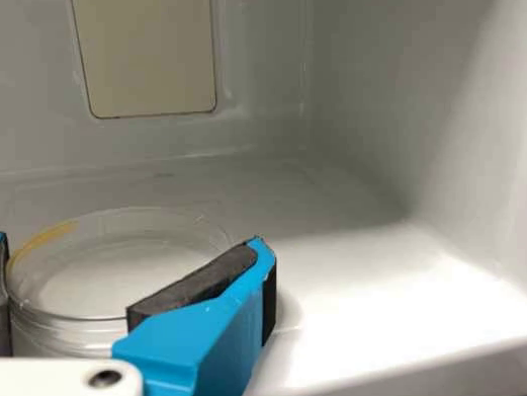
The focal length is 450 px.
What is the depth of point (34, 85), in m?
0.348
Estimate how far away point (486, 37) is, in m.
0.191
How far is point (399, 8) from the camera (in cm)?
25.7
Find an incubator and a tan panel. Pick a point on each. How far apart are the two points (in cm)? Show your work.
Incubator: at (411, 146), depth ~ 26.3 cm
Tan panel: at (145, 40), depth ~ 35.3 cm
Offset in the image plane ~ 19.9 cm
Depth offset = 35.3 - 26.3 = 9.0 cm
Total distance = sqrt(offset in the image plane**2 + depth offset**2) = sqrt(19.9**2 + 9.0**2) = 21.8 cm
